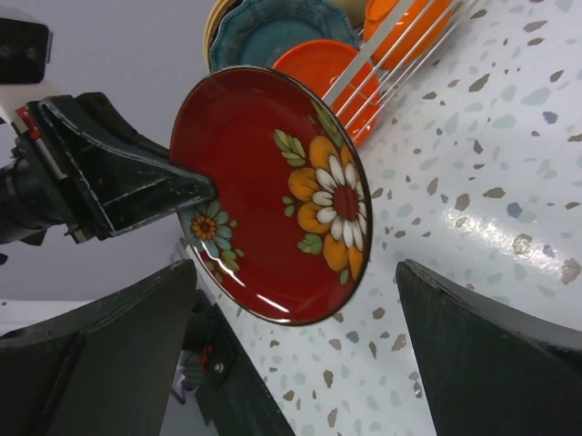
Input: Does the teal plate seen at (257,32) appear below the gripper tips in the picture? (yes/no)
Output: No.
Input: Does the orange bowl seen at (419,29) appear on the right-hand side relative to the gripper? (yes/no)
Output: Yes.
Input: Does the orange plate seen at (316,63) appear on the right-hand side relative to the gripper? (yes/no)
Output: Yes.
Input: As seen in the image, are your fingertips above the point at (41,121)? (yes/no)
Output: No.
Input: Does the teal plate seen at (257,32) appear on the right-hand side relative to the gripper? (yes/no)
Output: No.
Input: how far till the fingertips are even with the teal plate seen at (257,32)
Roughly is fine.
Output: About 40 centimeters.
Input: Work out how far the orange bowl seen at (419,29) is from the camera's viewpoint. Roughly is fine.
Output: Depth: 40 centimeters.
